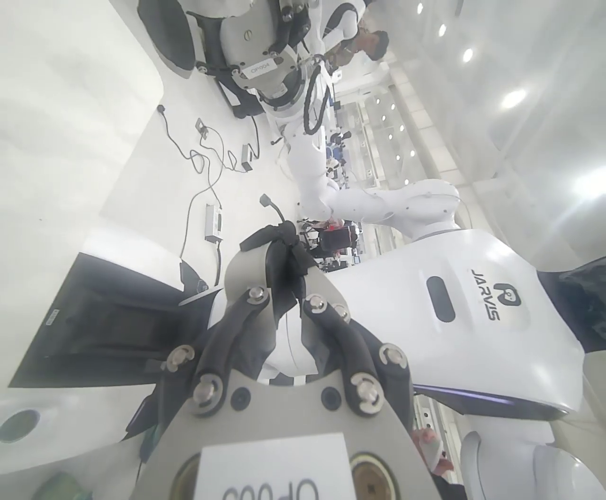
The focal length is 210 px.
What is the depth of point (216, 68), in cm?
21.1
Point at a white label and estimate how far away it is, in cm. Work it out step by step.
Pixel: (310, 468)
Edges: (199, 466), (349, 466)
Size in the image = 349 - 199 = 150 px
True size ~ 3.4 cm
Distance = focal length * true size / size in the image = 210 * 3.4 / 150 = 4.8 cm
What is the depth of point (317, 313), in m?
0.088
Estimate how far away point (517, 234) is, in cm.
391.2
